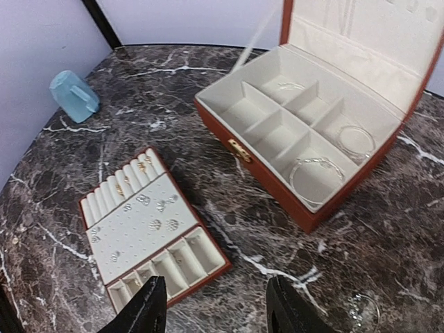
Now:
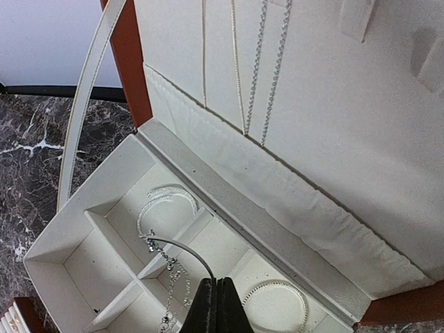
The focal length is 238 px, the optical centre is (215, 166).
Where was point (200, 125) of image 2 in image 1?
[322, 35]
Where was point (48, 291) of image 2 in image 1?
[212, 114]
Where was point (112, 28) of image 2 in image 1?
out of view
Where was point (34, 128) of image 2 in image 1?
[173, 60]
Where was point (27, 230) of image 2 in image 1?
[168, 111]
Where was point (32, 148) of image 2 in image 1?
[173, 70]
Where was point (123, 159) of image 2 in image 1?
[271, 59]
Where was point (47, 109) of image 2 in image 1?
[185, 51]
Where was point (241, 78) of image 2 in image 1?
[341, 12]
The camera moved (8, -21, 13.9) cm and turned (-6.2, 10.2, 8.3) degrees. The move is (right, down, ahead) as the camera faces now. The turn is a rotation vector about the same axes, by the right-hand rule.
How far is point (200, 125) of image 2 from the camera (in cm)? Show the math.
Same point in image 1: (322, 35)
Lens distortion: too large to triangulate
Estimated depth ≈ 13.9 cm
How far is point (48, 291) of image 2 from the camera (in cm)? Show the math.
Same point in image 1: (212, 114)
Lens distortion: too large to triangulate
Estimated depth ≈ 15.8 cm
